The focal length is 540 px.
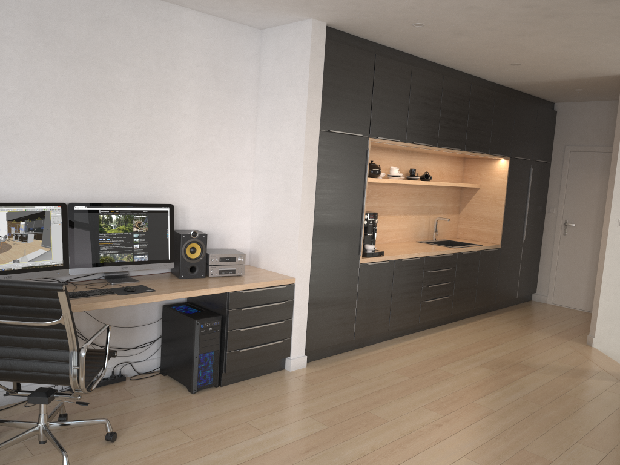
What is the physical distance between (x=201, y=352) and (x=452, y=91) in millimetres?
3540

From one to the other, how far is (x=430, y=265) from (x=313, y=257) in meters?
1.71

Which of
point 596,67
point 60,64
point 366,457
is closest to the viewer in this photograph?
point 366,457

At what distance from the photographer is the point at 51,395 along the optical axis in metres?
2.80

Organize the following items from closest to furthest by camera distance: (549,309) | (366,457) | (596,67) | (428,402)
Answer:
(366,457)
(428,402)
(596,67)
(549,309)

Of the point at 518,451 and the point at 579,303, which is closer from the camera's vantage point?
the point at 518,451

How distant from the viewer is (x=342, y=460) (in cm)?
298

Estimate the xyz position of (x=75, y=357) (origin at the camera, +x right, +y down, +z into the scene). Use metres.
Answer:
(-1.15, 0.61, 2.63)

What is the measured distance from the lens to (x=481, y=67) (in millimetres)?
5267

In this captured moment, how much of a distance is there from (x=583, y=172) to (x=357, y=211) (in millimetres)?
3966

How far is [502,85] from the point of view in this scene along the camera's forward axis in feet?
20.1

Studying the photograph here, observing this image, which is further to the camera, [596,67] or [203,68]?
[596,67]

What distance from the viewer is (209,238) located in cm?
429

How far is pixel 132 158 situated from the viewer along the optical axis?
3.76m

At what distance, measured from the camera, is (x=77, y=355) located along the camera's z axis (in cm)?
263

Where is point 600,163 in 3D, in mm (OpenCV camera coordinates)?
(3675, -878, 6797)

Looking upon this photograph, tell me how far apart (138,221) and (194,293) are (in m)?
0.65

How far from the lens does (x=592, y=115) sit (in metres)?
6.85

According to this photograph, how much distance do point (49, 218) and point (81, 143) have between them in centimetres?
54

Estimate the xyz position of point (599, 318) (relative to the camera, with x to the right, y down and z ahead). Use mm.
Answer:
(2913, 867, 5398)

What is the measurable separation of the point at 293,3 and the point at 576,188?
5.02 metres

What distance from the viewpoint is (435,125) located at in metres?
5.23

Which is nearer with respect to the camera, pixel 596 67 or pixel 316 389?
pixel 316 389
